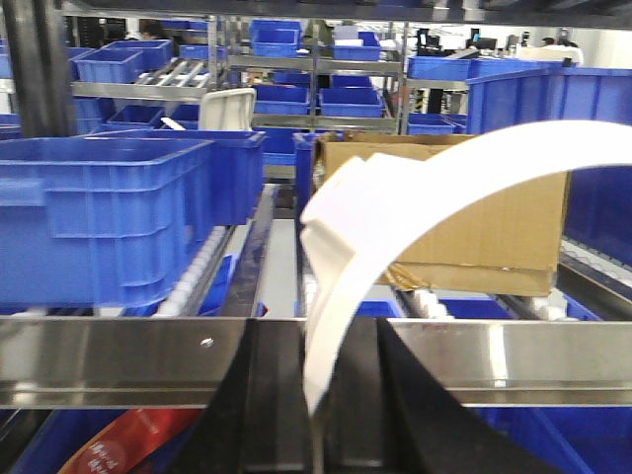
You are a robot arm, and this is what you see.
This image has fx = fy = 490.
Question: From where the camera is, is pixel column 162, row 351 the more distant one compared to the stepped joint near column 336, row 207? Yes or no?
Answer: yes

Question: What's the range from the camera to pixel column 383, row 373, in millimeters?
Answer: about 94 millimeters

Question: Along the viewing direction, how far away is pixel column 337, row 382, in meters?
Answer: about 0.092 meters

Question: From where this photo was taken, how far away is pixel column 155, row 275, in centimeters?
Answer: about 55.0 centimeters

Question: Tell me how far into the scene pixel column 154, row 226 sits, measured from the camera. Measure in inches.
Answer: about 21.0 inches

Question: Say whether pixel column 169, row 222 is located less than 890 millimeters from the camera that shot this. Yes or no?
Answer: yes

